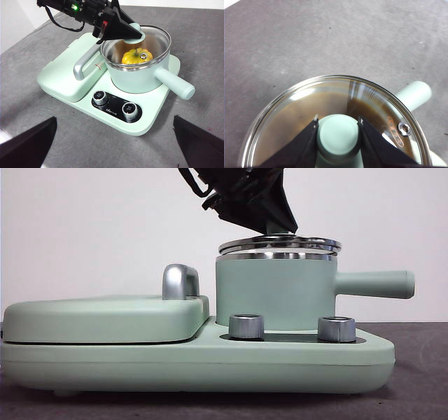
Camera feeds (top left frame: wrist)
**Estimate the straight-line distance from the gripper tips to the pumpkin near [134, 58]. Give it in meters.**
0.275

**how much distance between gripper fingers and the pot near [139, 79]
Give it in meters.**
0.230

